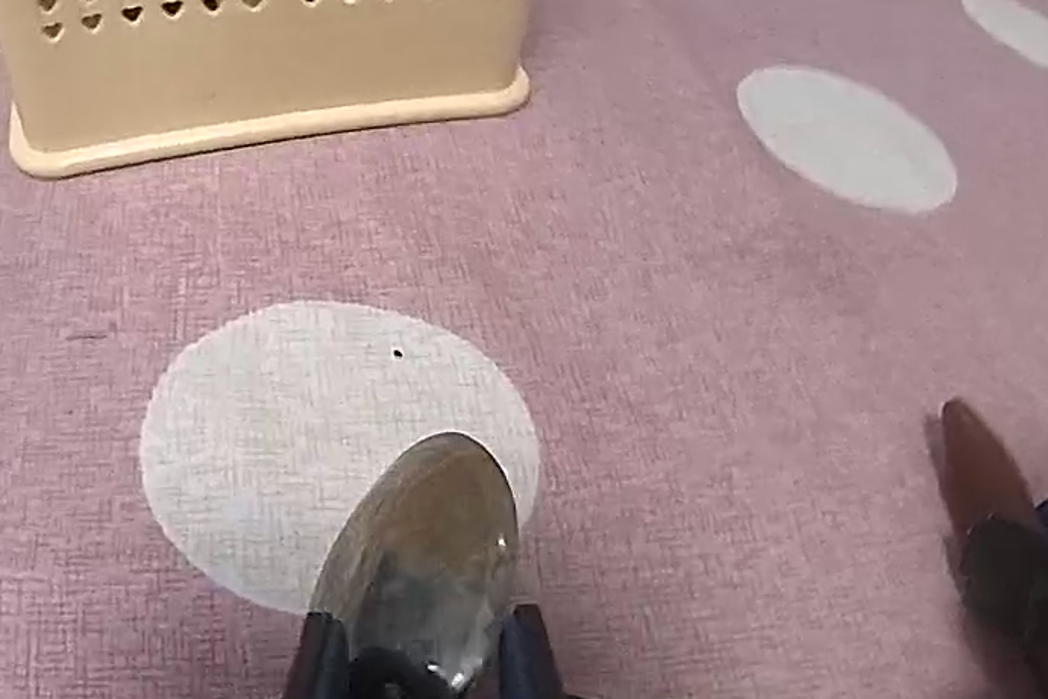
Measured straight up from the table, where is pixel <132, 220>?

0.0 in

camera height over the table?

5.5 in

